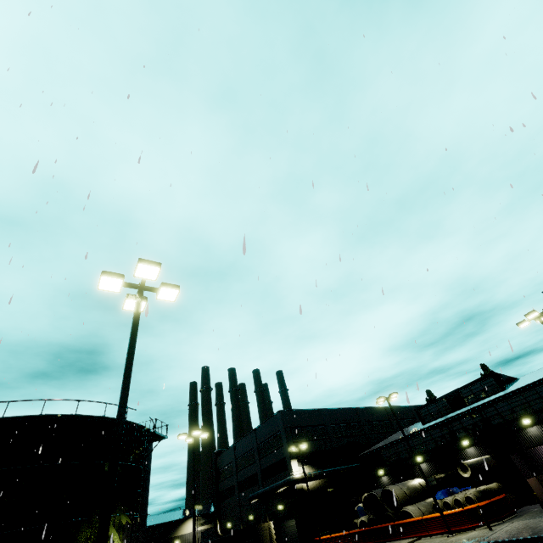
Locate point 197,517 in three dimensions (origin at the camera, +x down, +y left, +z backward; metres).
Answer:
(55.60, 16.75, -61.25)

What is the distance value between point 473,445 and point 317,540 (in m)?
19.8

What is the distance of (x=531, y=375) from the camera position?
3064 centimetres

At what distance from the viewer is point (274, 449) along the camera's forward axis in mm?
38938

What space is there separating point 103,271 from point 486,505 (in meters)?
30.3

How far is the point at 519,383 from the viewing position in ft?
95.2

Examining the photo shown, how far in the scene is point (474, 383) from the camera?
31125mm

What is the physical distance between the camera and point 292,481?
33.1 m

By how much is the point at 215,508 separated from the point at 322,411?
25977 millimetres

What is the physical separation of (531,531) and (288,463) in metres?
26.3

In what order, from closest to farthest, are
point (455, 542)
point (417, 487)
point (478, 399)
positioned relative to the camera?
point (455, 542) < point (417, 487) < point (478, 399)

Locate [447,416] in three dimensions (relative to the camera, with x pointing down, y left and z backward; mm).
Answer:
(16925, -20598, -31766)

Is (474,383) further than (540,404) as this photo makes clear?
Yes

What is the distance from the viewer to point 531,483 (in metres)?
24.0

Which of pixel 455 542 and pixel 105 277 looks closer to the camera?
pixel 105 277

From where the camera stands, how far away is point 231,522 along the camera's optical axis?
4394cm

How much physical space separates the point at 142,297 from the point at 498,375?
37770mm

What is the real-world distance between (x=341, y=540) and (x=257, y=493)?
547 inches

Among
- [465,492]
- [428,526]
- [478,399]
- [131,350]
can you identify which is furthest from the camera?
[478,399]

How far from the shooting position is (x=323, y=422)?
139 ft

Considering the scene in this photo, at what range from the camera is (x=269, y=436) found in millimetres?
40594

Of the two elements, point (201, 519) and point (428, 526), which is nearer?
point (428, 526)

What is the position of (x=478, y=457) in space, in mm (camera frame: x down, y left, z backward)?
(18552, -20581, -27047)
